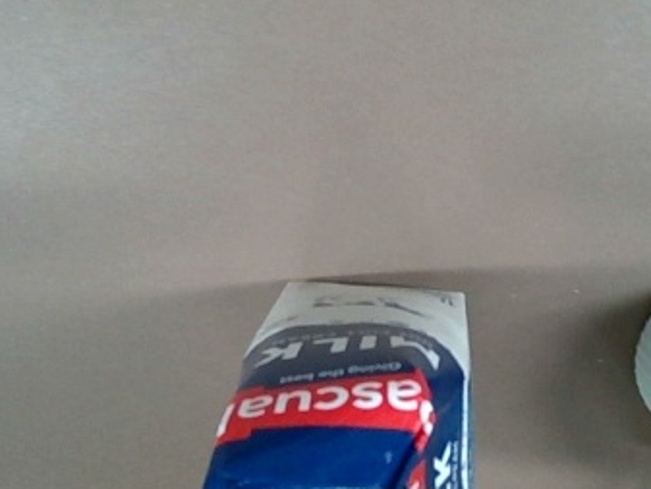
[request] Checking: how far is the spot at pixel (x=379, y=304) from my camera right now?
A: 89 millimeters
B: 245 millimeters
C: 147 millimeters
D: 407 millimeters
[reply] B: 245 millimeters
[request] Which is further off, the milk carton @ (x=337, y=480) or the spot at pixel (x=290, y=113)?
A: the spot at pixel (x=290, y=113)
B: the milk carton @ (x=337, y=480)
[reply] A: the spot at pixel (x=290, y=113)
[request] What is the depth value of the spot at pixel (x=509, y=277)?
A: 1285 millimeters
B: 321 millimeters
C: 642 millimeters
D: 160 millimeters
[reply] B: 321 millimeters
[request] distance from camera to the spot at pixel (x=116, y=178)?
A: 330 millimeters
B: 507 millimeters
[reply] A: 330 millimeters
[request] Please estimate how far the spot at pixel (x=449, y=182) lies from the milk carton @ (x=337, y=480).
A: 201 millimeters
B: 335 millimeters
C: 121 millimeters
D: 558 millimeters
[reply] A: 201 millimeters
